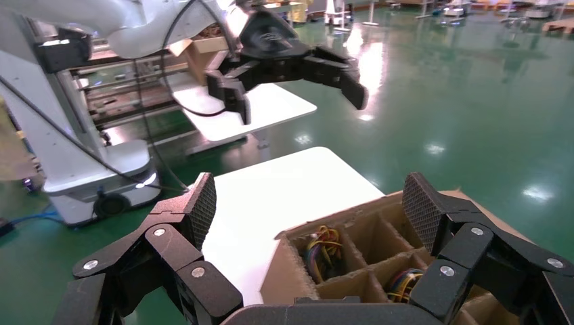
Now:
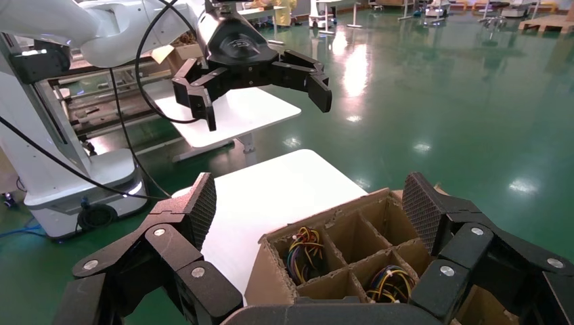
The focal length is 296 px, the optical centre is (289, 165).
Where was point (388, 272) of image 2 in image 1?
[411, 275]
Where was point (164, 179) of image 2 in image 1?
[177, 170]
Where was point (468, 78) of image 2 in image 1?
[486, 79]
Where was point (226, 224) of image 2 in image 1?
[240, 219]
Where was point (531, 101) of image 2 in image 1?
[552, 106]
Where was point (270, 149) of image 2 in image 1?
[283, 146]
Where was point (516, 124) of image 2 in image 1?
[535, 129]
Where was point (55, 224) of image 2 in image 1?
[72, 211]
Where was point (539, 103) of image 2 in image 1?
[561, 107]
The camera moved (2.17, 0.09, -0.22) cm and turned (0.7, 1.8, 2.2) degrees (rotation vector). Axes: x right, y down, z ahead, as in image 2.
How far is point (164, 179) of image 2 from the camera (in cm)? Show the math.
Same point in image 1: (177, 170)
Lens distortion: small
With the camera's turn undone = (177, 170) rotated by (-0.7, -1.8, -2.2) degrees = (167, 178)
Shift in x = 167 - 164 = 3 px, too small to triangulate
Depth by eye ≈ 220.0 cm
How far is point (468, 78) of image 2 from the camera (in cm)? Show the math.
Same point in image 1: (486, 79)
Lens distortion: small
With the camera's turn undone = (486, 79) rotated by (-0.7, -1.8, -2.2) degrees = (469, 77)
Shift in x = 469 - 468 = 1 px, too small to triangulate
Depth by eye ≈ 372.5 cm
